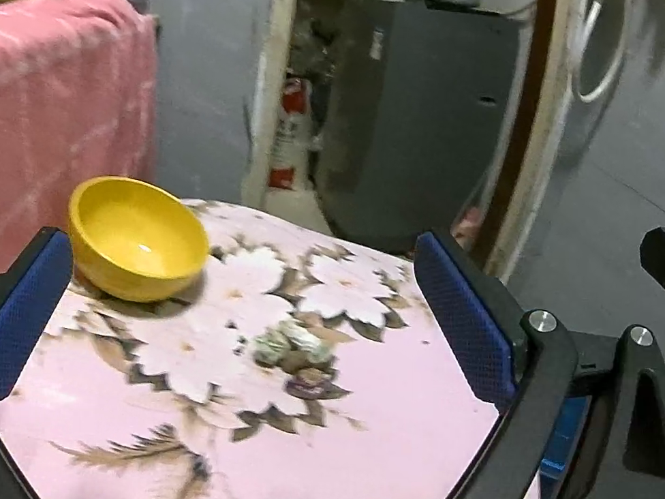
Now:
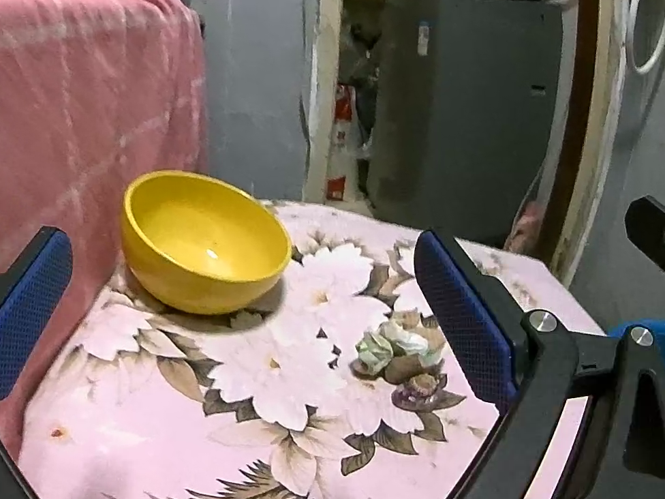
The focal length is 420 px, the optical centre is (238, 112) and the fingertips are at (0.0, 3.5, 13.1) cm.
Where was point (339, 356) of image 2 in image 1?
[244, 345]
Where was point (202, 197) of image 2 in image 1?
[139, 199]
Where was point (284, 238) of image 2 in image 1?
[205, 241]
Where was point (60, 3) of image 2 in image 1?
[21, 44]
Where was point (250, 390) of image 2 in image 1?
[166, 367]
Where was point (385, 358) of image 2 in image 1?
[281, 351]
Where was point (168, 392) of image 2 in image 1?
[99, 363]
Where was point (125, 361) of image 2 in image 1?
[67, 337]
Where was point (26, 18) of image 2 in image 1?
out of view
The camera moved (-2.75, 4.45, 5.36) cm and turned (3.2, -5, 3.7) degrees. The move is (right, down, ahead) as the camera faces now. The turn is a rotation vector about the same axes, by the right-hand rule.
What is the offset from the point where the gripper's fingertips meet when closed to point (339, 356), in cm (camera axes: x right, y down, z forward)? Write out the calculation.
Same point in image 1: (244, 345)
Lens distortion: too large to triangulate
Estimated depth ≈ 27.1 cm
Right of the camera ≈ 7.6 cm
Down from the camera ≈ 18.5 cm
Offset = (right, down, depth) - fingertips = (7.6, 18.5, 27.1) - (0.0, 3.5, 13.1) = (7.6, 15.0, 14.0) cm
Would the fingertips close on that exact spot? no
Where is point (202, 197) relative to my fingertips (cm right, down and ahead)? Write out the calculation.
Same point in image 1: (139, 199)
Lens distortion: too large to triangulate
Estimated depth ≈ 38.3 cm
Right of the camera ≈ -3.4 cm
Down from the camera ≈ 7.9 cm
Offset = (right, down, depth) - fingertips = (-3.4, 7.9, 38.3) - (0.0, 3.5, 13.1) = (-3.4, 4.4, 25.2) cm
Would the fingertips close on that exact spot? no
